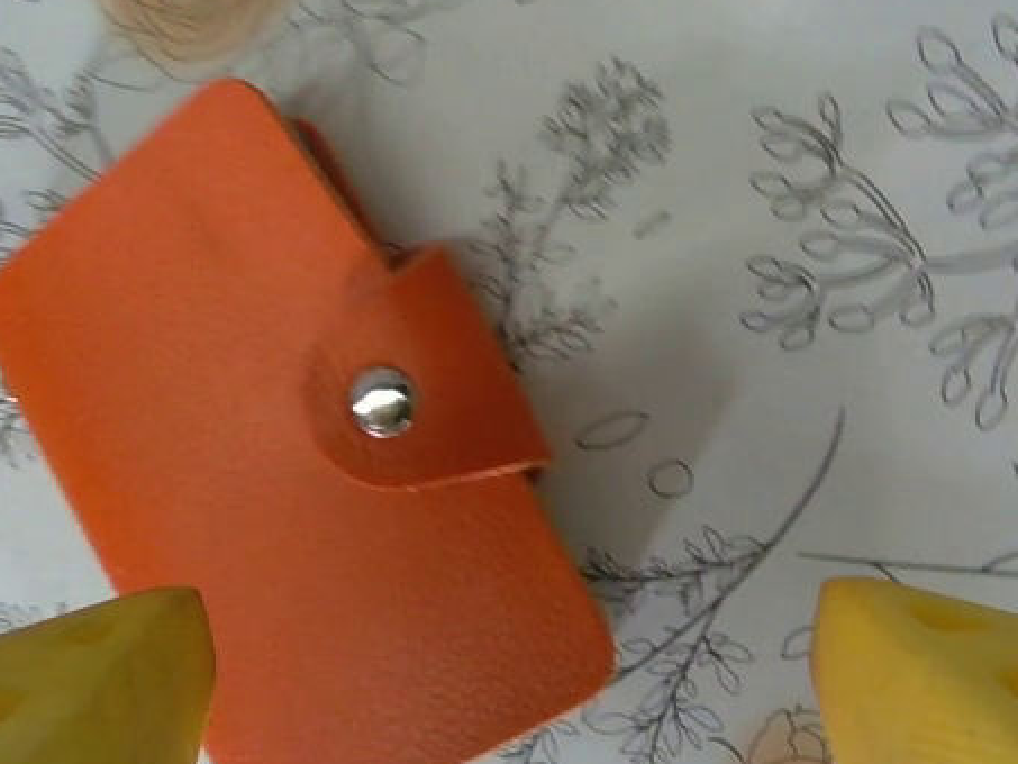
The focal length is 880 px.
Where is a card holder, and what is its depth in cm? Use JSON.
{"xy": [185, 333], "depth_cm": 13.1}
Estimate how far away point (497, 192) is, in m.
0.135
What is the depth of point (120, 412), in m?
0.136
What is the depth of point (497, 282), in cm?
13.6
